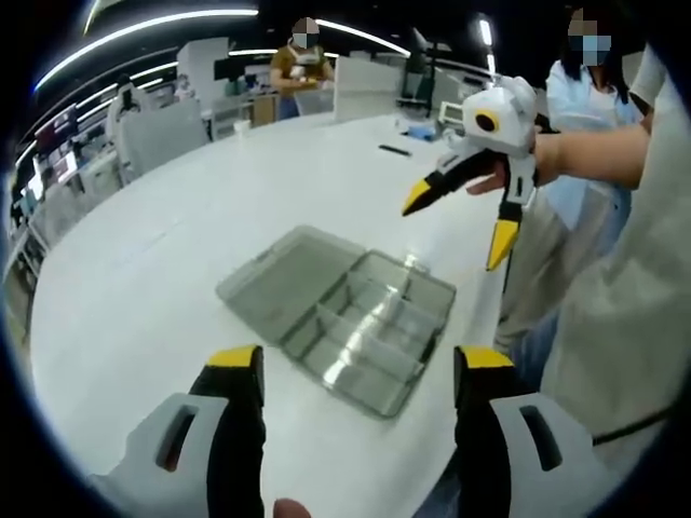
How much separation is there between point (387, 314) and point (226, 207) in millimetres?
383

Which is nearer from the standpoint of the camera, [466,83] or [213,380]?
[213,380]

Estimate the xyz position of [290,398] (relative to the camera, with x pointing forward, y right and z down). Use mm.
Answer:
(184, -64, 145)

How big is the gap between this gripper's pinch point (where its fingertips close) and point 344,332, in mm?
93

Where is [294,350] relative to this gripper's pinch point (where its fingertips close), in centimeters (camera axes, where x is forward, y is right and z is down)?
(7.6, -5.7, 4.5)

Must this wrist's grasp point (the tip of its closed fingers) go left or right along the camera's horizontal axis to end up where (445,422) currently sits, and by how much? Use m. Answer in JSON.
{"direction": "right", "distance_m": 0.092}

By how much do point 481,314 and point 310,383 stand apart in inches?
9.07

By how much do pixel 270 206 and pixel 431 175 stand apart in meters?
0.31

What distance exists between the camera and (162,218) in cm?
38.6

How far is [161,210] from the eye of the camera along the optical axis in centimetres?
40.8

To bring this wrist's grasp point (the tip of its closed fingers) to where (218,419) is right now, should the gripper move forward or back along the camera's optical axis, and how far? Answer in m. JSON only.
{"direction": "back", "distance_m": 0.079}

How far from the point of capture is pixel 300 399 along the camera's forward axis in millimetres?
184

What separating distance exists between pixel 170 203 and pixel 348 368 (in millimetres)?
570

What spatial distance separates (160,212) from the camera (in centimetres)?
40.6

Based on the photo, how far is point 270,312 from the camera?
23.0 centimetres

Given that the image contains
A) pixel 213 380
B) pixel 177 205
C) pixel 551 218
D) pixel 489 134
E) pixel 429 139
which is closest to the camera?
pixel 213 380

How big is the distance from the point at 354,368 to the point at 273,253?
183 mm

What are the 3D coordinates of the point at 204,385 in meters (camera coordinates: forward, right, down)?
(0.059, -0.055, 0.049)

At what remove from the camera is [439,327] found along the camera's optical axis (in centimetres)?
20.4

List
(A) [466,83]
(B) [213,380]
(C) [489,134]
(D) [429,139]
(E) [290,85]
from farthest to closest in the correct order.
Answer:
(A) [466,83]
(E) [290,85]
(D) [429,139]
(C) [489,134]
(B) [213,380]

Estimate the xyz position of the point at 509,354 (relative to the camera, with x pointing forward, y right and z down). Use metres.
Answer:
(0.335, 0.294, 0.199)

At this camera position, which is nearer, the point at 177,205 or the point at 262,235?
the point at 262,235

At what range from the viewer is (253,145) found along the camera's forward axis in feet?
2.46

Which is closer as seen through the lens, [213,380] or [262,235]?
[213,380]

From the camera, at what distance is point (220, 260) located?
310mm

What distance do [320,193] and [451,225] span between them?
276 mm

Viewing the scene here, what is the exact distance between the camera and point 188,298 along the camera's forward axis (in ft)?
0.83
